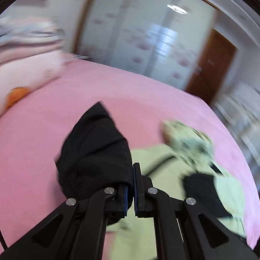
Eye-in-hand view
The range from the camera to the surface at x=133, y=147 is 15 inches.
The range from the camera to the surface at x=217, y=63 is 76 inches.
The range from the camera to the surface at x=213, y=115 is 40 inches.
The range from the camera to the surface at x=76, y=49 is 65 inches.
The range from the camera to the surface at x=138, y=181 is 3 inches.
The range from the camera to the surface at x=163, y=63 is 67 inches.
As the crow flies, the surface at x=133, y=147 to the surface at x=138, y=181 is 12 inches.
